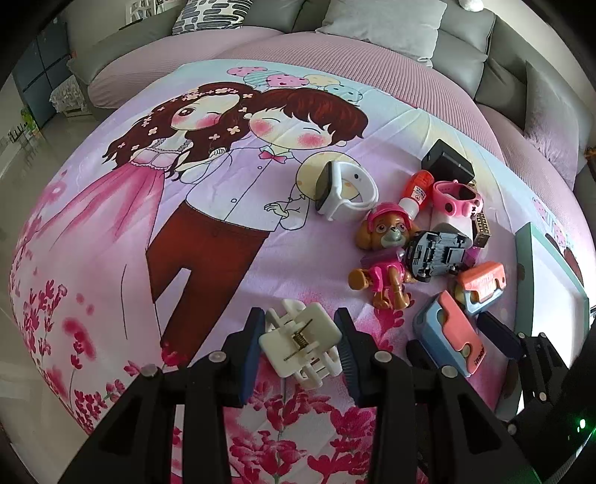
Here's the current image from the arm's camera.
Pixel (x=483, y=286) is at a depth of 14.9 cm.
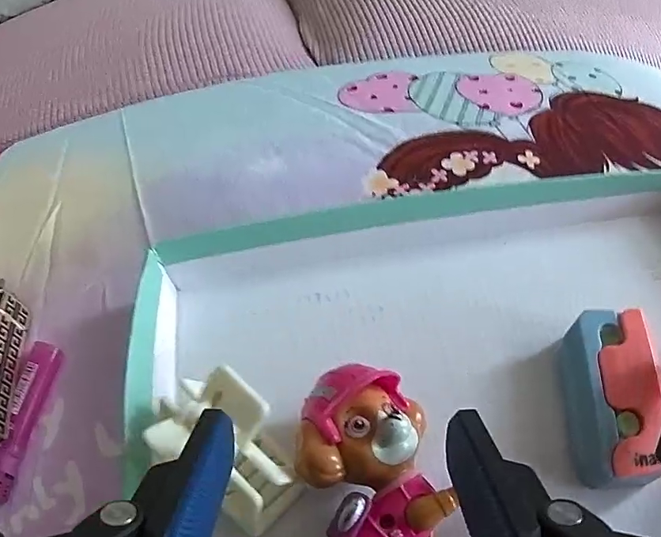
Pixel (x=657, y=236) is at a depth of 22.0 cm.
